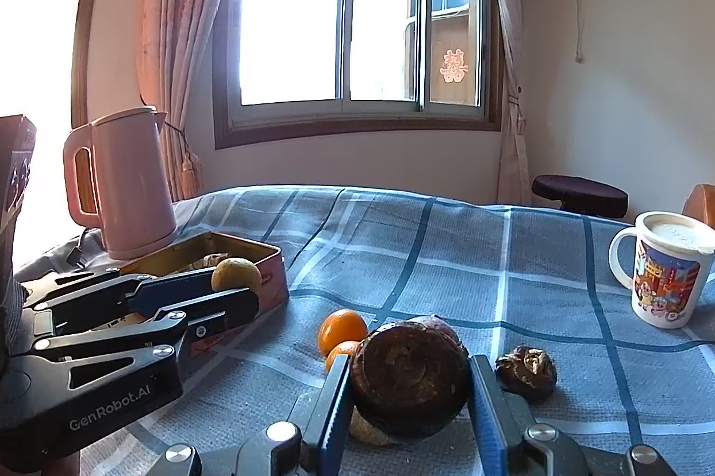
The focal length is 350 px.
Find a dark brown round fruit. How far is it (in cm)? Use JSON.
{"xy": [408, 373], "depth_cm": 10.4}
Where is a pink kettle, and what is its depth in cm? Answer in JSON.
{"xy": [134, 217], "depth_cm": 41.8}
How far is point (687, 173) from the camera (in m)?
1.667
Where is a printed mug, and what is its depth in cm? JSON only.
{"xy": [677, 248], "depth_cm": 24.7}
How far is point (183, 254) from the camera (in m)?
0.361
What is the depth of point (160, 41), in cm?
71.9
